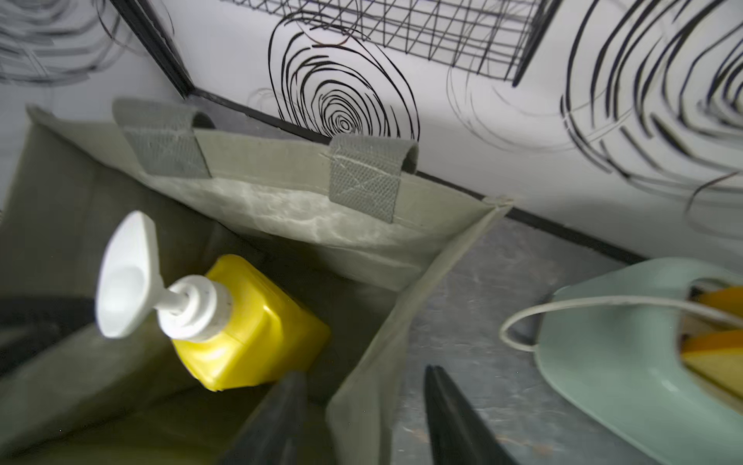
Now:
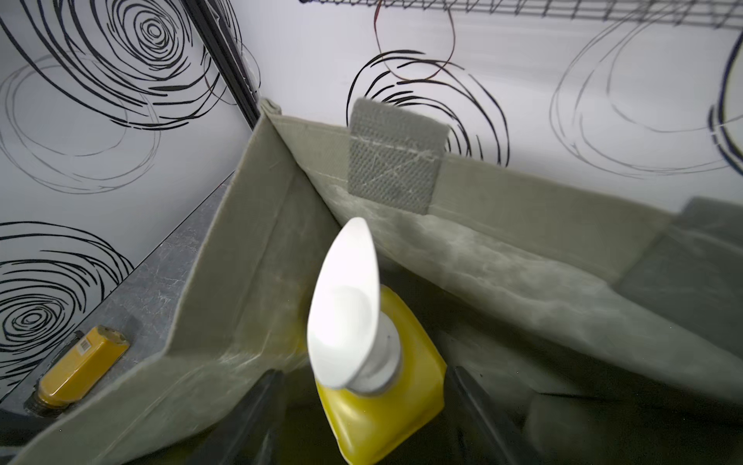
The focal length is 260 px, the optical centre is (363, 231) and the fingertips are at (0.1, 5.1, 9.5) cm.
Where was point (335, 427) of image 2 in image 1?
[192, 369]
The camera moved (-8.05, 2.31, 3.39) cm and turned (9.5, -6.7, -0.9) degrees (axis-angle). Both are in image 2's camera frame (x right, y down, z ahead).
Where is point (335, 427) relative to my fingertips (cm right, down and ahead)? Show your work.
In image 1: (192, 369)
Lens distortion: small
Corrected for the turn = (192, 369) rotated by (-9.5, 6.7, 0.9) degrees = (215, 415)
Disparity in x = 215 - 335 = -120 px
Pixels from centre = 215 - 363 = -148 px
Depth = (focal length × move right - pixels from centre × move ahead) / disparity = (260 × (-8.05) - (-148) × 3.39) / (-120) = (-2093 - (-501.72)) / (-120) = -1591.28 / (-120) = 13.3 cm
Right of the camera ≈ -1.4 cm
Down from the camera ≈ 9.4 cm
From the fingertips = (right, down, depth) - fingertips = (-1.4, 9.4, 13.3) - (0.1, 5.1, 9.5) = (-1.5, 4.3, 3.8) cm
Between the fingers? no
